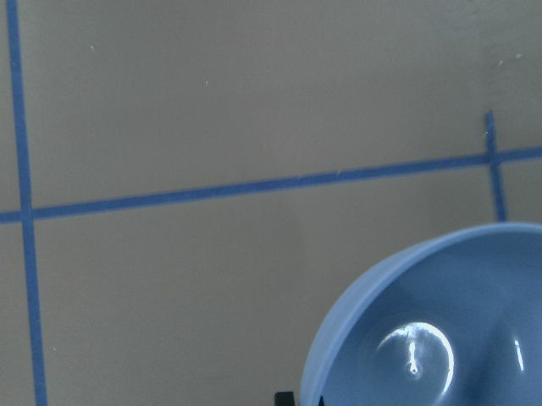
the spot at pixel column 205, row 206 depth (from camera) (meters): 0.325
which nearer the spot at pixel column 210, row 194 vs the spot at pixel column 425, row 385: spot at pixel column 425, row 385
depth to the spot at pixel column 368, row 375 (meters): 0.197
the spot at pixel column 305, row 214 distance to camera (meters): 0.324
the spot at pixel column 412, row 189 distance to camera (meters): 0.325
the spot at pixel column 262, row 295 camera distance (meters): 0.321
